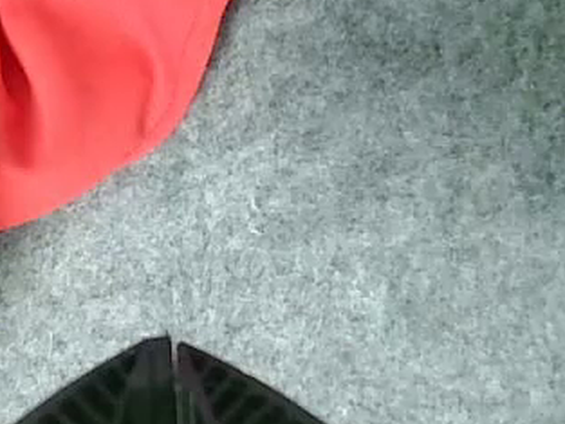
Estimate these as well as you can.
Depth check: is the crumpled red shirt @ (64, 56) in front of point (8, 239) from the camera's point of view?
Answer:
Yes.
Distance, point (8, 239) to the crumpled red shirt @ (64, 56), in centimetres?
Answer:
~5.5 cm.
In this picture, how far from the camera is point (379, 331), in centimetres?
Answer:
~20.4 cm.
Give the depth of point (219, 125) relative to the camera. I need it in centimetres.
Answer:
~19.6 cm.
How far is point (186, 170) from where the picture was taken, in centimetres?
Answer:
~19.8 cm.
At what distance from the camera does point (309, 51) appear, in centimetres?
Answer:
~19.2 cm.
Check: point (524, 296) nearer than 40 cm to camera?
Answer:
Yes.
